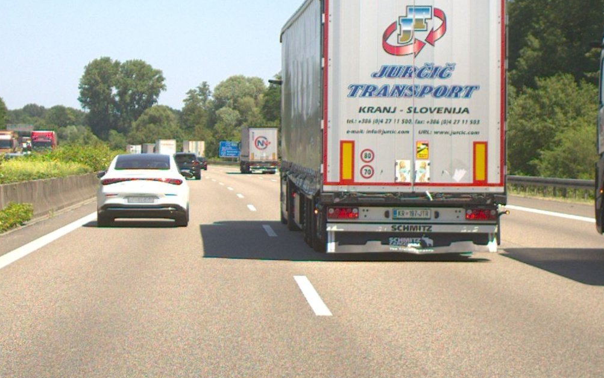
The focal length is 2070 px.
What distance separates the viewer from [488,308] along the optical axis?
799 inches

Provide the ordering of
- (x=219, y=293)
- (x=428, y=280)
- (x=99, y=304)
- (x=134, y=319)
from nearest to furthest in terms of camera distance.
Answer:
(x=134, y=319), (x=99, y=304), (x=219, y=293), (x=428, y=280)

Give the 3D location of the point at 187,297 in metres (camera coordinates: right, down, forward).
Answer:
(-1.21, 1.13, 21.66)

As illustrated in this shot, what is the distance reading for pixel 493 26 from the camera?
89.0 ft

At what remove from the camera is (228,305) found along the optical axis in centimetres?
2054

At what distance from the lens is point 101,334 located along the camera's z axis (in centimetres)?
1719

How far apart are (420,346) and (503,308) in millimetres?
4130

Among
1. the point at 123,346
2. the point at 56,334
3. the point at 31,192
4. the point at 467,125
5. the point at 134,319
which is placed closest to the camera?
the point at 123,346

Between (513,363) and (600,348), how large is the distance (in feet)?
4.65

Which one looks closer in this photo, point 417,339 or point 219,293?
point 417,339

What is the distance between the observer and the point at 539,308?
20.3 meters

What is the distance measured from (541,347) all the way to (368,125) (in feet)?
36.7

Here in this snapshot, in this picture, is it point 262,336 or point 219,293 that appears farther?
point 219,293

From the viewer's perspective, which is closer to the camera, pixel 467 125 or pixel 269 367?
pixel 269 367

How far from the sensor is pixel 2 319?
18.6 metres

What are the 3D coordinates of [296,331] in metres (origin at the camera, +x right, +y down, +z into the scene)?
(-0.04, 1.21, 17.64)

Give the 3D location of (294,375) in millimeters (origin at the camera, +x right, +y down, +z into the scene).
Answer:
(-51, 1265, 14090)

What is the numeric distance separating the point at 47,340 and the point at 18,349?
0.74 meters

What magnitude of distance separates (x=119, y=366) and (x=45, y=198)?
32.4 meters

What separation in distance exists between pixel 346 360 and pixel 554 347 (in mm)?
1952

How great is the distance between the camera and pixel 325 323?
1840cm

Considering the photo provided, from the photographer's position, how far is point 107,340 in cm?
1664

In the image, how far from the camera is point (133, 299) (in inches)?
819
